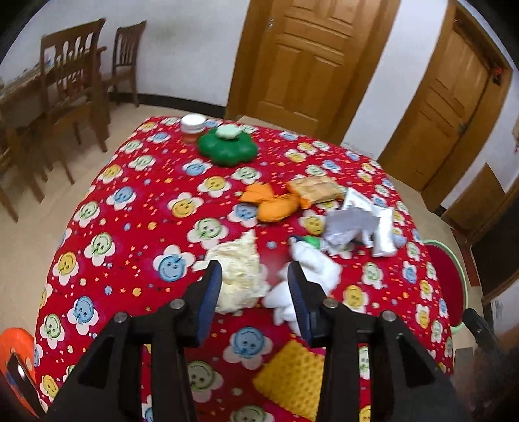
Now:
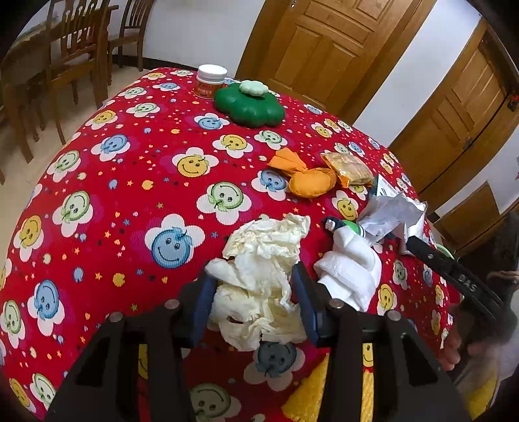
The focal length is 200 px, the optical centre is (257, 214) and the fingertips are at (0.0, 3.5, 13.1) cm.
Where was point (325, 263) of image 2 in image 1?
[283, 271]
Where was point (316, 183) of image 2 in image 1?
[275, 210]
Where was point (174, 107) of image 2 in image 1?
[166, 158]
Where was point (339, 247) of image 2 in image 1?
[293, 259]
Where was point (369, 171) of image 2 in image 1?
[338, 187]
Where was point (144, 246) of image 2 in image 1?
[153, 269]
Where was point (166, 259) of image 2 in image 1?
[168, 276]
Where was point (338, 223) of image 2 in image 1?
[298, 239]
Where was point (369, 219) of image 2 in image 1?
[332, 231]
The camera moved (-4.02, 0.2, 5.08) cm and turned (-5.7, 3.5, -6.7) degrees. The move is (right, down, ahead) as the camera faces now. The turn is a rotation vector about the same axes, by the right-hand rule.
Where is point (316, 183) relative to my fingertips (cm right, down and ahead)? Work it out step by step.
In image 1: (275, 210)
Lens distortion: small
Without the rotation = (275, 210) rotated by (5.7, -3.5, 6.7) degrees = (264, 192)
Parallax in x = 264 - 316 = -52 px
Pixels from centre = 264 - 257 = 7 px
Depth = (focal length × move right - pixels from centre × move ahead) / parallax = (200 × (-4.02) - 7 × 5.08) / (-52) = (-804 - 35.56) / (-52) = -839.56 / (-52) = 16.1 cm
Right of the camera ≈ 5.0 cm
Down from the camera ≈ -2.6 cm
From the fingertips = (right, down, depth) - fingertips = (5.0, -2.6, 16.1) - (0.0, 3.5, 13.1) = (5.0, -6.1, 3.0) cm
Between the fingers? no
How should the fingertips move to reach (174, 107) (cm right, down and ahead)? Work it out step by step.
In image 1: (166, 158)
Lens distortion: too large to triangulate
Depth ≈ 19.9 cm
Right of the camera ≈ -9.9 cm
Down from the camera ≈ -12.8 cm
From the fingertips = (right, down, depth) - fingertips = (-9.9, -12.8, 19.9) - (0.0, 3.5, 13.1) = (-9.9, -16.3, 6.8) cm
Between the fingers? no
